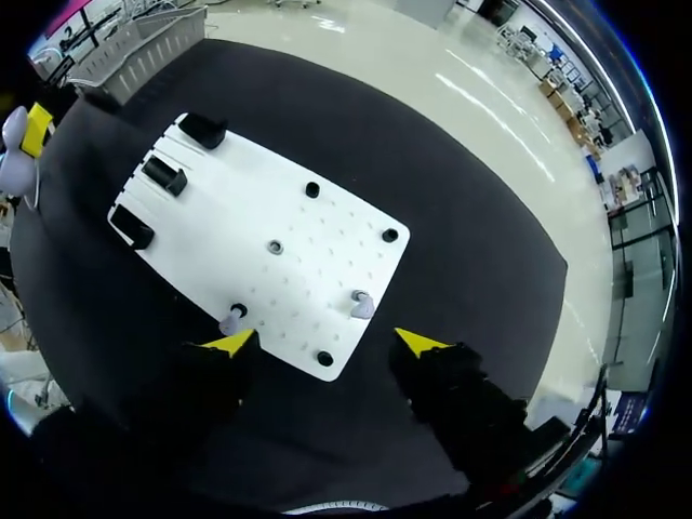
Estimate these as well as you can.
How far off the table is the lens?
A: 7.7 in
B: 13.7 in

A

